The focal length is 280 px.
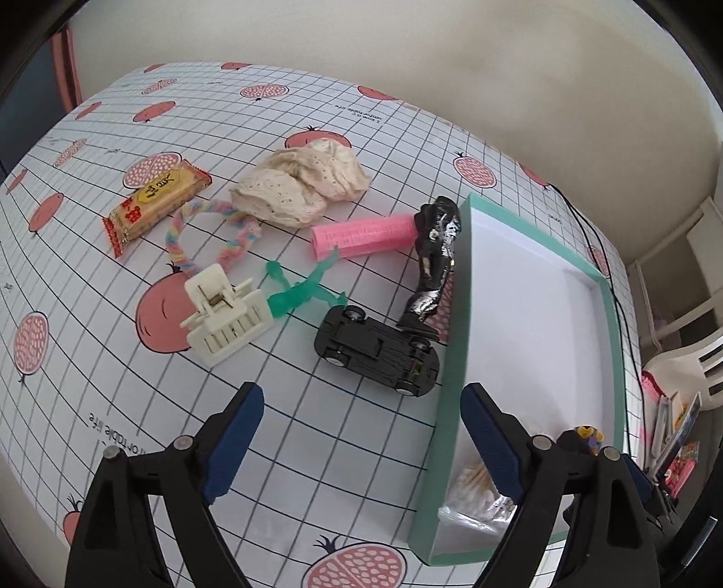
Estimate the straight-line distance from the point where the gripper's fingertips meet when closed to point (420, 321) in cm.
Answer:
5.8

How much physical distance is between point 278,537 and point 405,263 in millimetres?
216

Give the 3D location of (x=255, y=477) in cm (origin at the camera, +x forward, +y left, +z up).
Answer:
(13.4, 6.2, -9.7)

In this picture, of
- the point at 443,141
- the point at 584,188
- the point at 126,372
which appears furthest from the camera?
the point at 584,188

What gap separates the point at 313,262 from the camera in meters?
0.200

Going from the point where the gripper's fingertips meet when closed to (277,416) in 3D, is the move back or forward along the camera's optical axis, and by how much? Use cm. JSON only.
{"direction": "forward", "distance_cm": 2.2}

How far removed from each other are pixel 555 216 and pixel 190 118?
1.757 feet

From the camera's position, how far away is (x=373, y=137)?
0.287 m

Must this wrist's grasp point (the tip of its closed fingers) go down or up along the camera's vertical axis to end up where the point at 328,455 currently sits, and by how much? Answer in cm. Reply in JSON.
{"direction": "down", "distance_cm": 5.1}

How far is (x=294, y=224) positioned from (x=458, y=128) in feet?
1.159

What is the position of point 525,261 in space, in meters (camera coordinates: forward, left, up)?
(0.255, -0.175, 0.053)

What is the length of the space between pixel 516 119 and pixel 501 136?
49mm

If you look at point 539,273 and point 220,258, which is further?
point 539,273

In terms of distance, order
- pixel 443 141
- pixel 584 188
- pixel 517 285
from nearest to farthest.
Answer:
pixel 517 285 → pixel 443 141 → pixel 584 188

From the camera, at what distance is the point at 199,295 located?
12.4 cm

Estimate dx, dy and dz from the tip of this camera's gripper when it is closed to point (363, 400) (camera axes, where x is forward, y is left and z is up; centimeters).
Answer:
(3.8, -0.2, -2.1)

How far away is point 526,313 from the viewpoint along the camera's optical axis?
227mm

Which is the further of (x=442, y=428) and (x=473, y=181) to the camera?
(x=473, y=181)

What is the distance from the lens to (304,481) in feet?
0.460

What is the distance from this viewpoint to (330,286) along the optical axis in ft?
0.640

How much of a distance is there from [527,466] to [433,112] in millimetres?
544

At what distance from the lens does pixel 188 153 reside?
0.220 meters

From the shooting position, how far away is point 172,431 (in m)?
0.131

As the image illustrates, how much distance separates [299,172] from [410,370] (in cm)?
16.2

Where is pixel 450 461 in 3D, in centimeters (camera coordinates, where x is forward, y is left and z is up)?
(13.5, -5.0, -8.4)

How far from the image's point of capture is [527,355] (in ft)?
0.685

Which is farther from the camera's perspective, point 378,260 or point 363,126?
point 363,126
